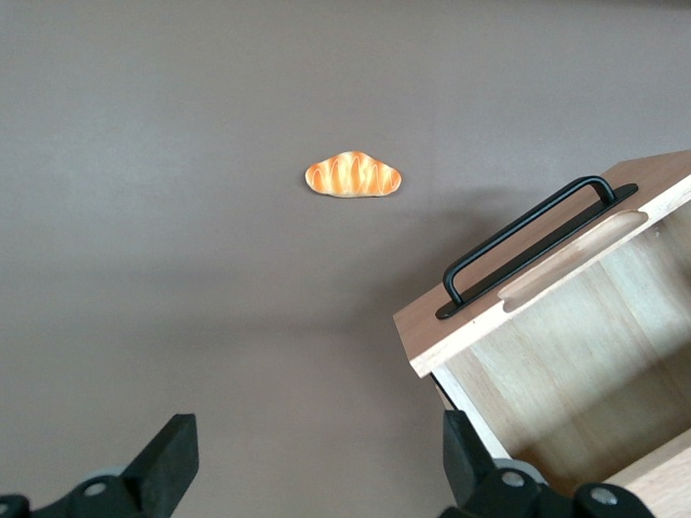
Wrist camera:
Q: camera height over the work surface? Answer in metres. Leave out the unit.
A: 0.626
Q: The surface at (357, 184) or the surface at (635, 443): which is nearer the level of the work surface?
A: surface at (357, 184)
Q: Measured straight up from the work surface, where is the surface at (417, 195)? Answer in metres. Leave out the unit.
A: 0.000
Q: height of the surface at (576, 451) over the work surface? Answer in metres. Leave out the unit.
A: 0.220
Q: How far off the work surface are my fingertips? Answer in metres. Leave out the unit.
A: 0.471
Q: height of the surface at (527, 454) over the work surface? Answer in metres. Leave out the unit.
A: 0.217
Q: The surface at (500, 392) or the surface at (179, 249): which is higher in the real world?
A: surface at (500, 392)
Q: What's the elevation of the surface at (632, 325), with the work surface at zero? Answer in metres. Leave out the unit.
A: 0.214
